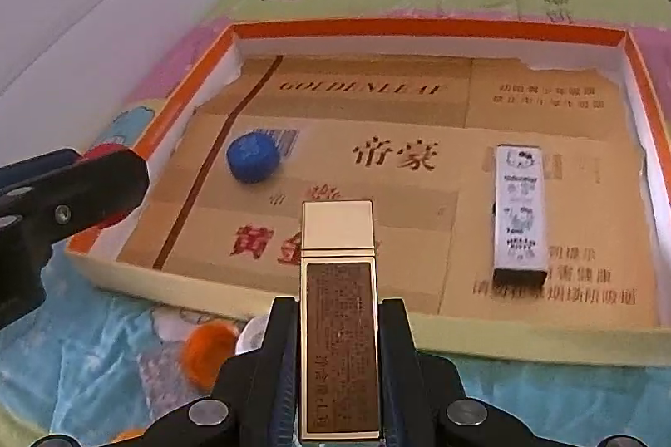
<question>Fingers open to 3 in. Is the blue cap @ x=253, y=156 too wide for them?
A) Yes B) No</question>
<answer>B</answer>
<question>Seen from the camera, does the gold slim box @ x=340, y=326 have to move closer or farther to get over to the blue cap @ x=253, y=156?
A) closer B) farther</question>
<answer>B</answer>
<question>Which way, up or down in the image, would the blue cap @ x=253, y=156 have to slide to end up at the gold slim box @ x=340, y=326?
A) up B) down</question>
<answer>B</answer>
